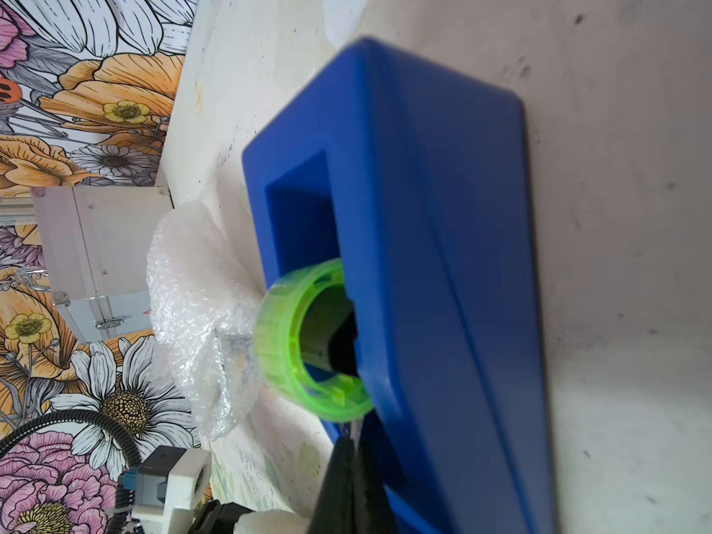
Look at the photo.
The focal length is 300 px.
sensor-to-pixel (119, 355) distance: 65.8cm
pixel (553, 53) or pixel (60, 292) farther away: Pixel (60, 292)
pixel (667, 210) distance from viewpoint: 7.4cm
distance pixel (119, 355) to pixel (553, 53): 85.3cm
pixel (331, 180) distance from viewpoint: 6.6cm
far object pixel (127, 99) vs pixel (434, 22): Pixel (127, 99)
